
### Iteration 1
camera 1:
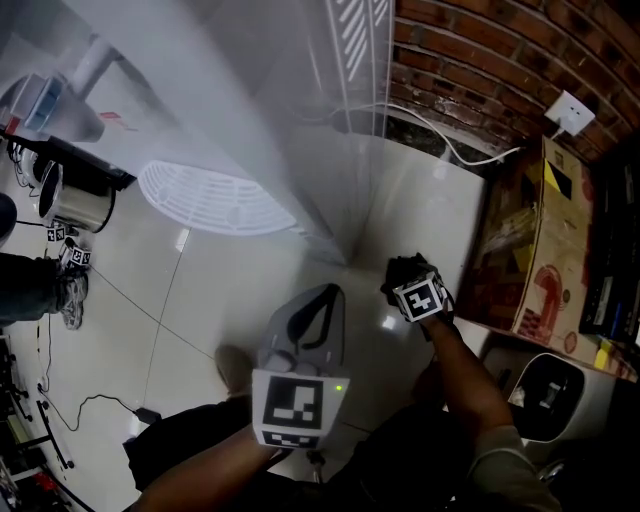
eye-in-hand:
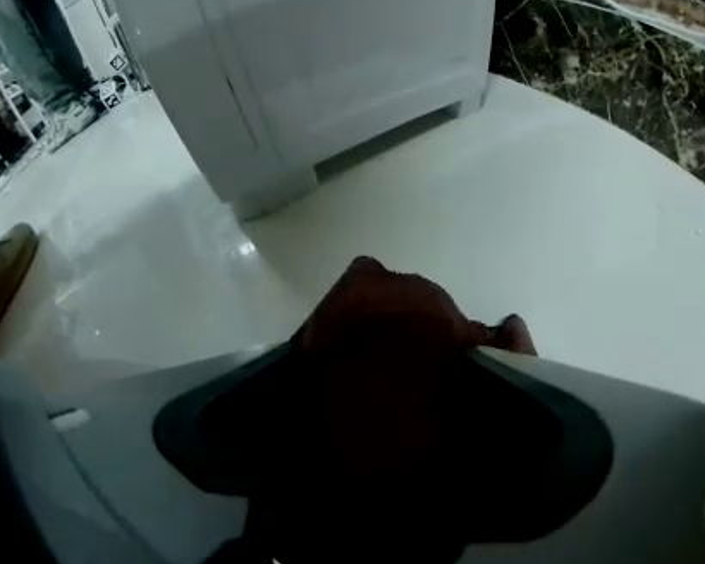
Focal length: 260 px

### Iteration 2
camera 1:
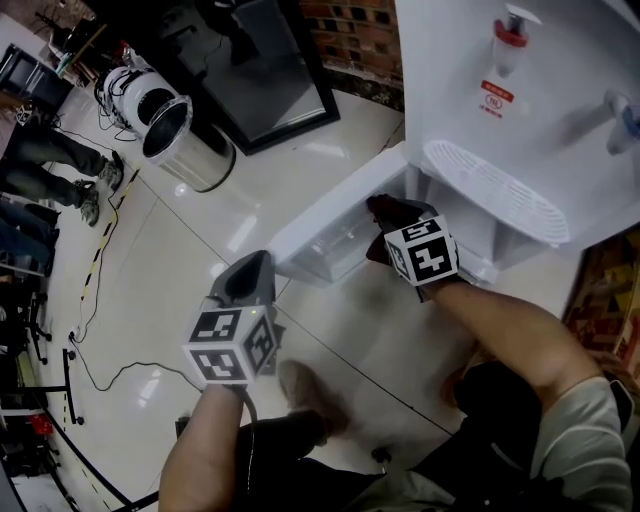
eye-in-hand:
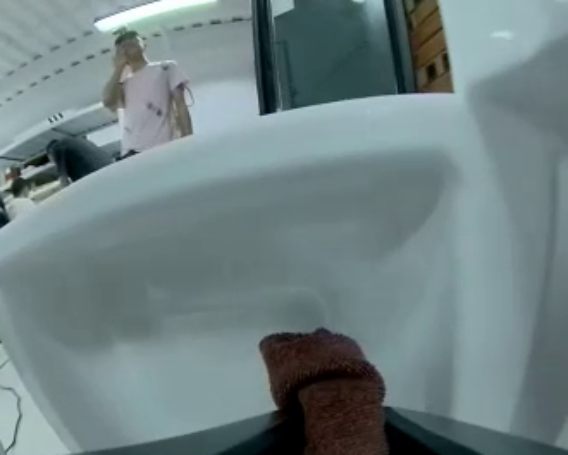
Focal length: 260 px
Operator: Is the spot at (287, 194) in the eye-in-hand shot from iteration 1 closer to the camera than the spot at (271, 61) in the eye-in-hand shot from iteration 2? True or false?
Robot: true
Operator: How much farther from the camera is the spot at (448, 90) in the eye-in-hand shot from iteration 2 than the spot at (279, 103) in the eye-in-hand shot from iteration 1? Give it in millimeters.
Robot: 405 mm
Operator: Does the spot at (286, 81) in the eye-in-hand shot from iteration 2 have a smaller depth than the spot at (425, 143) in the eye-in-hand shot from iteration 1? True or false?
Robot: false
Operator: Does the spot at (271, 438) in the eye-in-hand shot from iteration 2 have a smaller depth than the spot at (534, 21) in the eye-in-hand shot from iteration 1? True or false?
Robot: true
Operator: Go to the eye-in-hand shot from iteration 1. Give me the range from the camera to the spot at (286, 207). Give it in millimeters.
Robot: 195 mm
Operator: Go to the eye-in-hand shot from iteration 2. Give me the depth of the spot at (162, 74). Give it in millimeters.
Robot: 1508 mm
